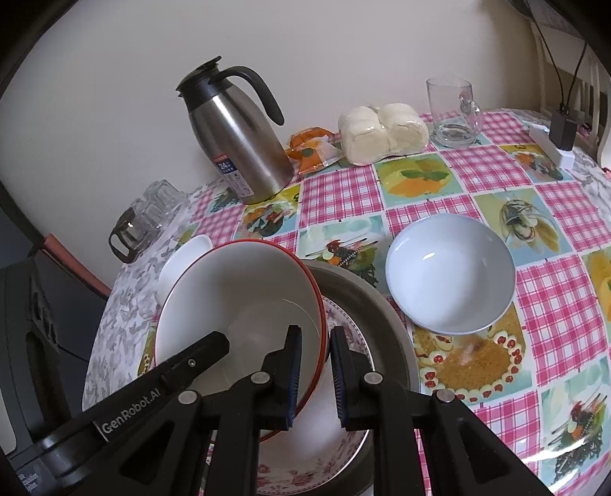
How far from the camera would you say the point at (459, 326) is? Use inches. I'd say 6.0 inches.
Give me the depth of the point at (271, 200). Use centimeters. About 42.1 centimeters.
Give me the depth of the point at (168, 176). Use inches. Its depth is about 24.3 inches.
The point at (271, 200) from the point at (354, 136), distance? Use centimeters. Close to 18.4 centimeters.
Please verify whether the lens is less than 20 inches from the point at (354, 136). yep
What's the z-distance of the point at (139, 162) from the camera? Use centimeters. The depth is 57.2 centimeters.
